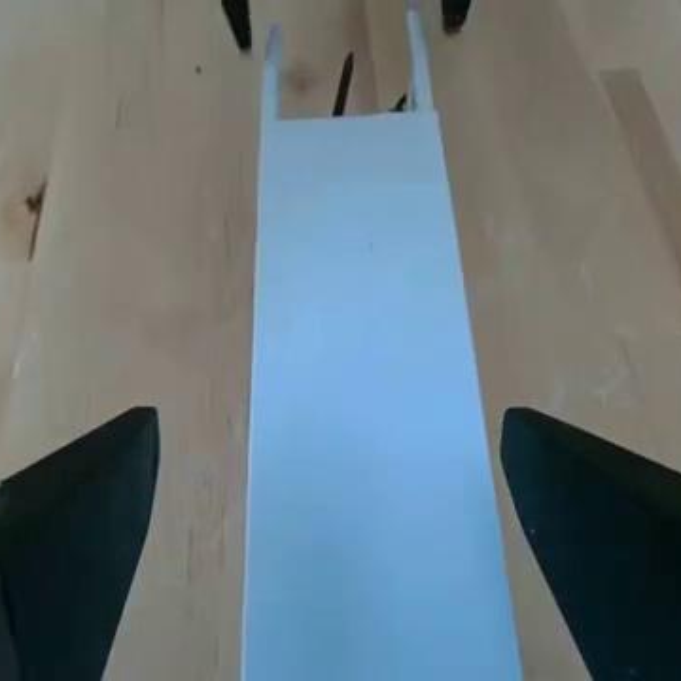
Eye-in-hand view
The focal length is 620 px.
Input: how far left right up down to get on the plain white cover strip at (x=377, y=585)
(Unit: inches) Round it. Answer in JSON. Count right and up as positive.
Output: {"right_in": 0, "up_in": -1}
